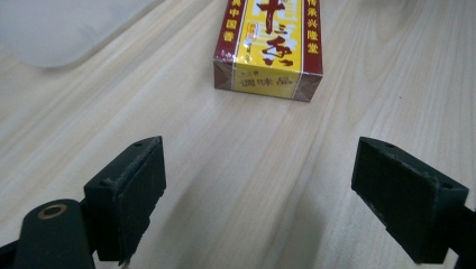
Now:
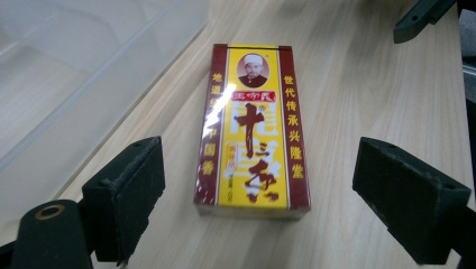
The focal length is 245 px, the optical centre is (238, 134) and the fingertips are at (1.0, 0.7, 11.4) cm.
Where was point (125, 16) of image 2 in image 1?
out of view
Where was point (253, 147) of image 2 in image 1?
[272, 27]
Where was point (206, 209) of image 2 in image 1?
[224, 68]
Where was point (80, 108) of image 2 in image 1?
out of view
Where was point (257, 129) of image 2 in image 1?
[278, 14]
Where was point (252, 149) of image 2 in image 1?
[271, 28]
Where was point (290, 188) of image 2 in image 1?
[304, 59]
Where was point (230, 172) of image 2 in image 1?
[249, 41]
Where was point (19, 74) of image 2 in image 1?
out of view
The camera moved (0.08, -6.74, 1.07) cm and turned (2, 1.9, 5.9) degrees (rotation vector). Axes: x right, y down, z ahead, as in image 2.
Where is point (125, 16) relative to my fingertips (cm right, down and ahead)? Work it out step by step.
Match in image 1: out of view, so can't triangulate
Depth by eye ≈ 16.2 cm
Right of the camera ≈ -7.6 cm
Down from the camera ≈ -7.9 cm
Offset = (right, down, depth) - fingertips = (-7.6, -7.9, 16.2) - (1.0, 0.7, 11.4) = (-8.6, -8.6, 4.8) cm
Between the fingers? no
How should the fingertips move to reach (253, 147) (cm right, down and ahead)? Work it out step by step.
Match in image 1: (272, 27)
Lens distortion: small
Corrected for the turn = (272, 27) rotated by (-2, -1.9, -5.9) degrees = (253, 35)
Shift in y = 35 - 147 = -112 px
Pixels from centre = 35 - 134 = -99 px
Depth = (focal length × move down - pixels from centre × move ahead) / shift = (245 × (-6.74) - (-99) × 1.07) / (-112) = (-1651.3 - (-105.93)) / (-112) = -1545.37 / (-112) = 13.8 cm
Right of the camera = (x - centre x) × depth / focal length = (253 - 238) × 13.8 / 245 = 0.8 cm
Down from the camera = (y - centre y) × depth / focal length = (147 - 134) × 13.8 / 245 = 0.7 cm
Offset = (right, down, depth) - fingertips = (0.8, 0.7, 13.8) - (1.0, 0.7, 11.4) = (-0.2, 0.0, 2.4) cm
Between the fingers? no
